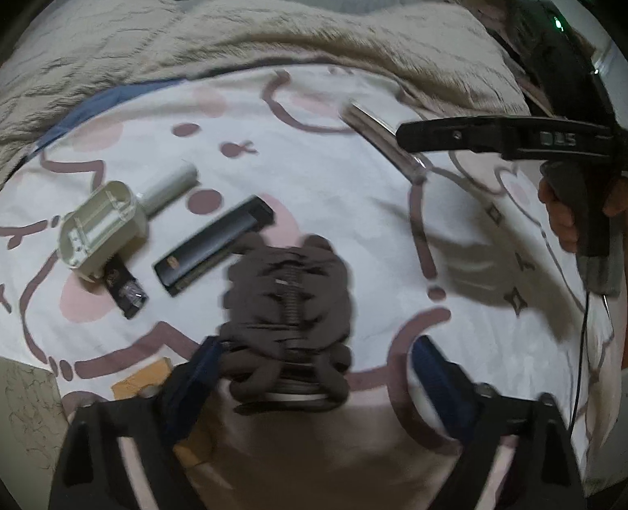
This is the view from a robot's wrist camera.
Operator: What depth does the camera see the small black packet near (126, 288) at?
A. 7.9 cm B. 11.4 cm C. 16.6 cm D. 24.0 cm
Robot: B.
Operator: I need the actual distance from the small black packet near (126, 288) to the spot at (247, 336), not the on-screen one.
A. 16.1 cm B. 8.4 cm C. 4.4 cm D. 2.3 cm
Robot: B.
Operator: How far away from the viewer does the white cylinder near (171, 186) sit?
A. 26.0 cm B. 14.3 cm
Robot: B.
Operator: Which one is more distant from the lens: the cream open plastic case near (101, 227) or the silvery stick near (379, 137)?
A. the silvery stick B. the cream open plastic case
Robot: A.
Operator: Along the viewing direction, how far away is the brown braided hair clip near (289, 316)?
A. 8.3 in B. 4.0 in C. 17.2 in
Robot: B.
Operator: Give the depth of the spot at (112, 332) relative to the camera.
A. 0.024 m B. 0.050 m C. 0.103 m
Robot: C.
